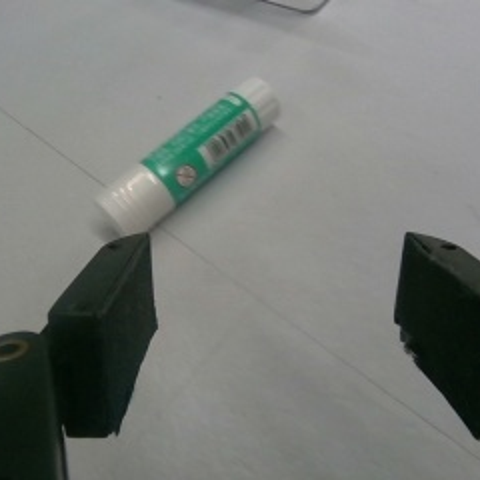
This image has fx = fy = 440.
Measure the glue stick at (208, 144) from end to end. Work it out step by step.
Physical size ≈ 9.5 cm
Opposite edges: (111, 221), (273, 94)
Size in pixels = √((273 − 111)² + (221 − 94)²) = 206 px
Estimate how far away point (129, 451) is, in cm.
15.1
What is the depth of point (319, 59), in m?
0.243
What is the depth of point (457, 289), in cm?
7.7
